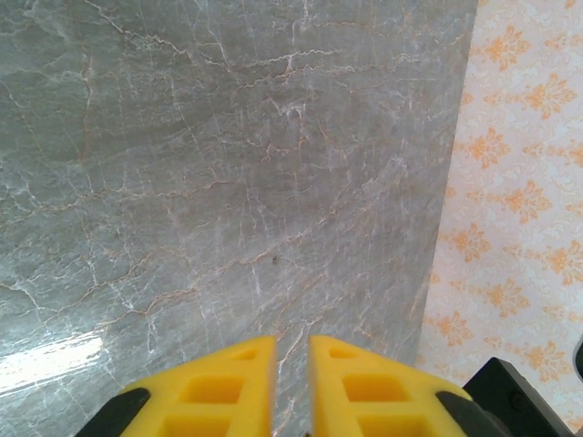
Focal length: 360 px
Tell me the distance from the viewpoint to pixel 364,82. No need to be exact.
Around 297 mm
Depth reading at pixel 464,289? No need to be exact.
Around 551 mm
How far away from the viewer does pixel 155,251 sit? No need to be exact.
Around 179 mm
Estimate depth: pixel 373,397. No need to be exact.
Around 73 mm
